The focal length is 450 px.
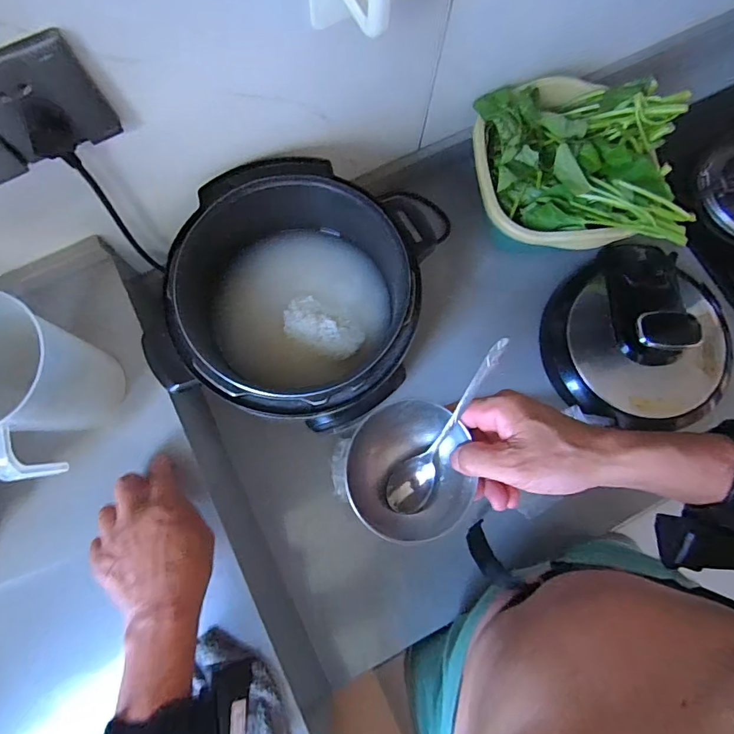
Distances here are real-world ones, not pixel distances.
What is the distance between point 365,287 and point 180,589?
0.362 metres

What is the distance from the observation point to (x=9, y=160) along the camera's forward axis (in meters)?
0.362

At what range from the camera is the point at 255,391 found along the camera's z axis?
1.448ft

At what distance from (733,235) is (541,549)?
2.003 ft

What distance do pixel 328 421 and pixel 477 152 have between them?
437 millimetres

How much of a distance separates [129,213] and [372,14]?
33.3 cm

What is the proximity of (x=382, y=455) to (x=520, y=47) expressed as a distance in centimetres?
69.3

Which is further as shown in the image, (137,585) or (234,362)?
(234,362)

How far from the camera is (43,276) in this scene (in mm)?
493

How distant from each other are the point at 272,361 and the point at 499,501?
0.982 ft

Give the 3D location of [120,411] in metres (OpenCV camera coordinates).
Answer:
(-0.270, 0.048, 0.487)

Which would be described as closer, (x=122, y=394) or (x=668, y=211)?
(x=122, y=394)

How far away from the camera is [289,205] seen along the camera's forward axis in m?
0.512

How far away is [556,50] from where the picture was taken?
0.722 m

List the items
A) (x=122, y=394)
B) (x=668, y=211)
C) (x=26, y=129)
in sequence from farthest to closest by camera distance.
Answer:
(x=668, y=211) > (x=122, y=394) > (x=26, y=129)

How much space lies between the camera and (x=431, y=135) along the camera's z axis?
2.317 feet

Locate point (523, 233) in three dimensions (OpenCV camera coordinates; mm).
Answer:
(213, -183, 627)

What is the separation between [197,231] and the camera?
0.475 meters

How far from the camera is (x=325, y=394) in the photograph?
449 mm

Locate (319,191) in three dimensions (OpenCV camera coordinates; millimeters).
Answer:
(-56, -202, 515)

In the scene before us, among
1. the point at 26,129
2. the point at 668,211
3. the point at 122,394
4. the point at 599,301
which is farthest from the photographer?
the point at 599,301

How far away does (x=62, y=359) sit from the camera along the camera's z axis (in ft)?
1.414

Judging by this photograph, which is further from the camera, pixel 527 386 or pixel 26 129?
pixel 527 386
